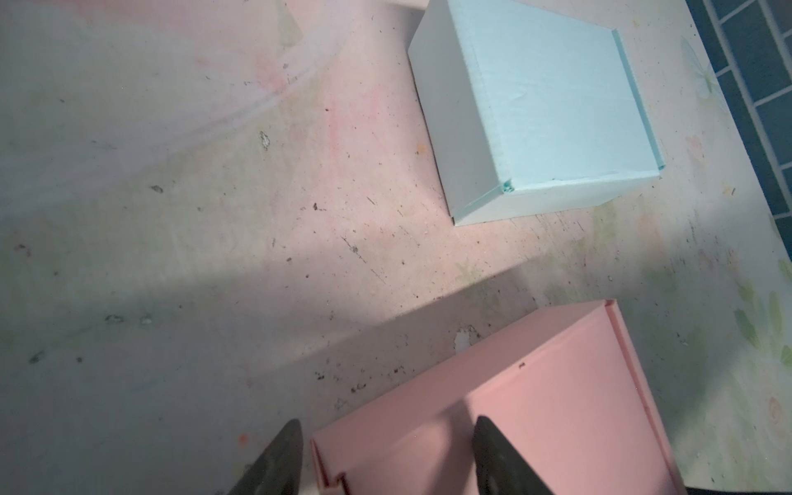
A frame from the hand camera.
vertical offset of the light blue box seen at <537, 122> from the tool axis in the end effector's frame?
The gripper's vertical error to the light blue box seen at <537, 122>, expressed in its own frame, is 0.087 m up.
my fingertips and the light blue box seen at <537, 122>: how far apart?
0.154 m in a straight line.
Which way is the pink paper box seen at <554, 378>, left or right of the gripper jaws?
It's right for the pink paper box seen at <554, 378>.
